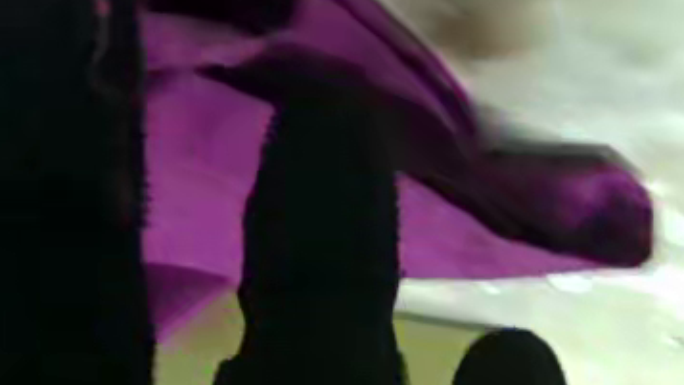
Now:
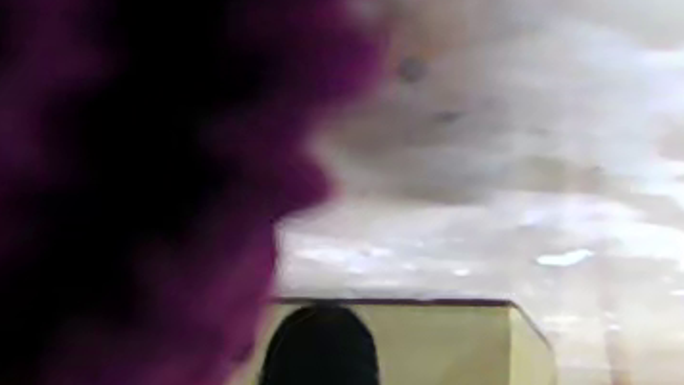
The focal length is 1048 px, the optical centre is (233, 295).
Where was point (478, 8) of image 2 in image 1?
[520, 14]
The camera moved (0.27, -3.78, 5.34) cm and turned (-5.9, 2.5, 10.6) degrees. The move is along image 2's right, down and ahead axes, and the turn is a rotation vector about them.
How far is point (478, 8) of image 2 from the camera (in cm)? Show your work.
Same point in image 1: (520, 14)
Lens distortion: small
Without the rotation = (520, 14) rotated by (5.9, -2.5, -10.6) degrees = (413, -147)
Parallax in y = -147 − 8 = -155 px
Pixels from centre = -147 − 295 = -442 px
Depth = (focal length × move down − pixels from centre × move ahead) / parallax = (1048 × (-3.78) − (-442) × 5.34) / (-155) = (-3961.44 − (-2360.28)) / (-155) = -1601.16 / (-155) = 10.3 cm
